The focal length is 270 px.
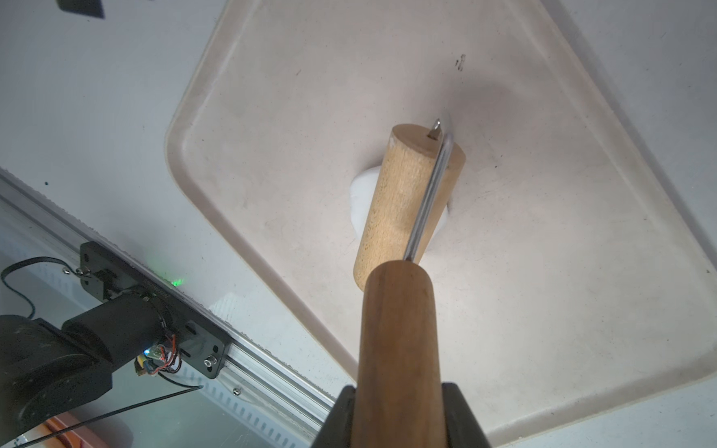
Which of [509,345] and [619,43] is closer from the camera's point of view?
[619,43]

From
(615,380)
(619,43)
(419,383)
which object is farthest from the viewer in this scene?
(615,380)

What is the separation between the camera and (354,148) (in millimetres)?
210

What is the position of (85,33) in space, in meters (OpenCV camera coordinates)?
(-0.233, -0.152, 0.258)

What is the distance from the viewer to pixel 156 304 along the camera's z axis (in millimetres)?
325

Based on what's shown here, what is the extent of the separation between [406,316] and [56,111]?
402mm

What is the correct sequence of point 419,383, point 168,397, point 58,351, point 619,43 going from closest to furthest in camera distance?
point 419,383 < point 619,43 < point 58,351 < point 168,397

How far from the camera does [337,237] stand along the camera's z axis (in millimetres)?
237

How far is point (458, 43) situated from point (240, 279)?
10.63 inches

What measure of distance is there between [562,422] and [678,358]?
0.10 m

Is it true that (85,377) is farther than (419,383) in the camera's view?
Yes

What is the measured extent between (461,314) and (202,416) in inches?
15.27

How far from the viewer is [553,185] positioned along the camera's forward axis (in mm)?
176

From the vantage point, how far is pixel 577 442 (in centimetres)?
22.1

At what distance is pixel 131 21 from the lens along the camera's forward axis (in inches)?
9.48

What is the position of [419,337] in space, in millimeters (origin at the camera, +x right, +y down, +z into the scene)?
(19, 32, 81)

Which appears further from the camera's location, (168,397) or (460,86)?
(168,397)

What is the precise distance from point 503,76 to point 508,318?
6.47 inches

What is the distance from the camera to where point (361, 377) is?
7.7 cm

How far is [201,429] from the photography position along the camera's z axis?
1.293ft

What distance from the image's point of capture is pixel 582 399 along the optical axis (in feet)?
0.69

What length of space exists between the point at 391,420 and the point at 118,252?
400mm

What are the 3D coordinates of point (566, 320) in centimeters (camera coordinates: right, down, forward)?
(15.8, 6.8, 19.6)
